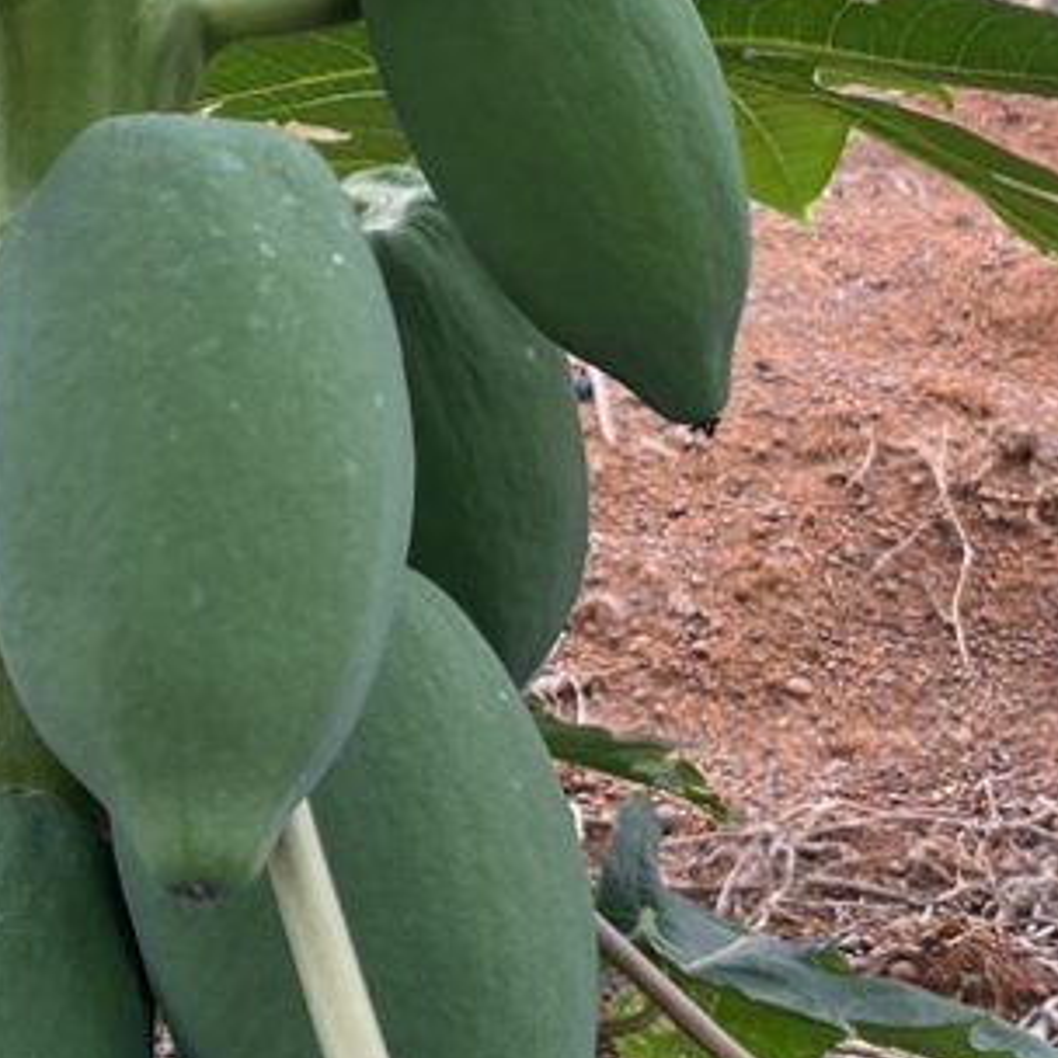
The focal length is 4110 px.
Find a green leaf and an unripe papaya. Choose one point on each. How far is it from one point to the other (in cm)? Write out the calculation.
Green leaf: pixel (816, 979), depth ≈ 129.6 cm
Unripe papaya: pixel (189, 478), depth ≈ 98.1 cm
Offset across the image ≈ 26.7 cm
Depth offset = 129.6 - 98.1 = 31.5 cm
Total distance = √(offset across the image² + depth offset²) = √(26.7² + 31.5²) = 41.3 cm
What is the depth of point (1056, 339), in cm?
246.3
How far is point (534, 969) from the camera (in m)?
1.079
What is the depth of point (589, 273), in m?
1.091
